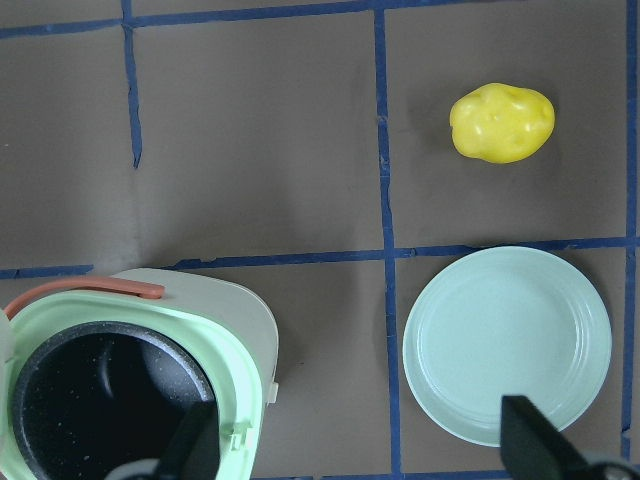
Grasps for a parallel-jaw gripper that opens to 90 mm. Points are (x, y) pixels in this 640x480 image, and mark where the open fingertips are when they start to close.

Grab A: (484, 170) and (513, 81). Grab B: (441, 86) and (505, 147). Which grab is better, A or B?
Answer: A

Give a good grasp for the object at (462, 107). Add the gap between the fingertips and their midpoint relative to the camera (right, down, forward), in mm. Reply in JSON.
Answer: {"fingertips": [[486, 173], [505, 77]], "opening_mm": 89, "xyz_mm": [158, -102, 428]}

